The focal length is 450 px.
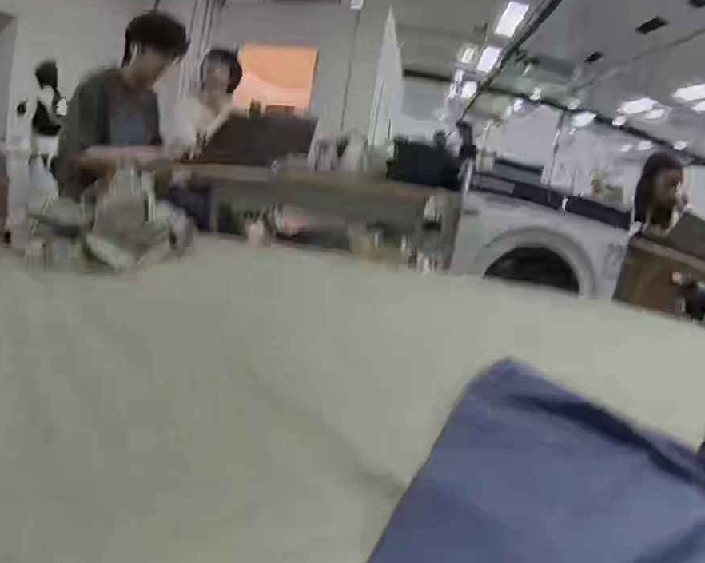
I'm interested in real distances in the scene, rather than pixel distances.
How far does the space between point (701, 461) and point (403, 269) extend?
0.773 meters

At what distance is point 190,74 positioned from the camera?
567.0 cm

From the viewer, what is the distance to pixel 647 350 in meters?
0.711

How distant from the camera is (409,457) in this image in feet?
1.036

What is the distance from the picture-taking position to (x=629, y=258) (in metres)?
1.398

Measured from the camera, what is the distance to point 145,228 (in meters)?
0.785

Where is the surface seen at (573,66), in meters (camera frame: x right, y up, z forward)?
(3.858, 4.206, 7.359)

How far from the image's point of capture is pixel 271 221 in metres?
2.225

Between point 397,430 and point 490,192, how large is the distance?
1197mm

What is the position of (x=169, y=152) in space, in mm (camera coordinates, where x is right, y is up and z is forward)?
(-619, 467, 1477)

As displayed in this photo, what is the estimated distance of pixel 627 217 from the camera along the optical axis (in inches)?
53.81

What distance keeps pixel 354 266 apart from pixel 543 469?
0.726m

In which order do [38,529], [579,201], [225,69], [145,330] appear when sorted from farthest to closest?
[225,69] → [579,201] → [145,330] → [38,529]

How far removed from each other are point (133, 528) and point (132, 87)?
5.848 feet

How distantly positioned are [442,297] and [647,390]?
1.314ft

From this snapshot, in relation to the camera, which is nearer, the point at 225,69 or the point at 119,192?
the point at 119,192

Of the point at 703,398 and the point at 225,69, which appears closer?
the point at 703,398

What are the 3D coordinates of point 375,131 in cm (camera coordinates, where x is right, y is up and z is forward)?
(30.8, 227.1, 670.3)

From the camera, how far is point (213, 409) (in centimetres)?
34.5

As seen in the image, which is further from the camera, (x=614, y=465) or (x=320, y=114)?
(x=320, y=114)

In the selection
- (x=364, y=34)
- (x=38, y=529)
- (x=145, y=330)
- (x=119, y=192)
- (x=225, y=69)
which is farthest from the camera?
(x=364, y=34)

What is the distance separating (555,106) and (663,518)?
8.775m

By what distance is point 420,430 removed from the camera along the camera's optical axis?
0.355 m
